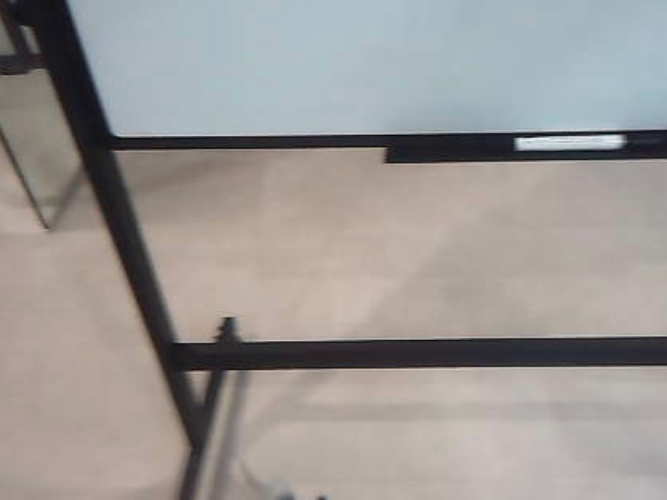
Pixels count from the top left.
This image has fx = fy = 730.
- Along the viewing direction, how far away is pixel (335, 449)?
1. 0.2 m
2. 0.3 m
3. 1.3 m
4. 0.7 m
- 3
- Tell me the distance from the viewpoint to pixel (44, 495).
1. 0.4 m
2. 0.7 m
3. 0.2 m
4. 1.3 m
- 4
- Along the viewing direction, how far away is pixel (191, 327)?
1. 2.3 m
2. 1.5 m
- 2
- camera to pixel (279, 321) distance pls
1. 5.5 m
2. 10.6 m
3. 1.5 m
4. 2.9 m
- 3
- How far away does pixel (449, 295) sit from the point where this was shot?
1. 1.5 m
2. 1.0 m
- 1
- How far into the scene is pixel (154, 189), counting from the camera?
1. 0.3 m
2. 0.6 m
3. 1.0 m
4. 1.9 m
- 4
